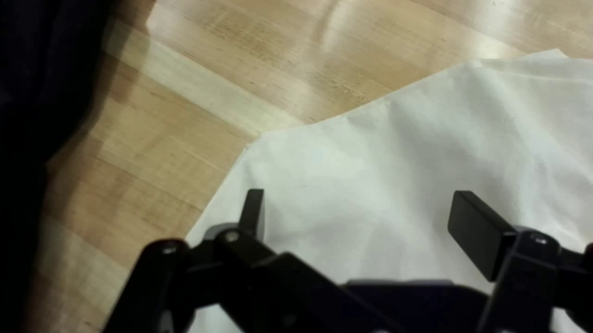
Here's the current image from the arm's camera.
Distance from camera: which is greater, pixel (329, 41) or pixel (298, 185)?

pixel (329, 41)

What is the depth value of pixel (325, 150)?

about 212 millimetres

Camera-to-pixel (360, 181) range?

about 206 millimetres

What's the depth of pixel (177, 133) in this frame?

about 220 millimetres

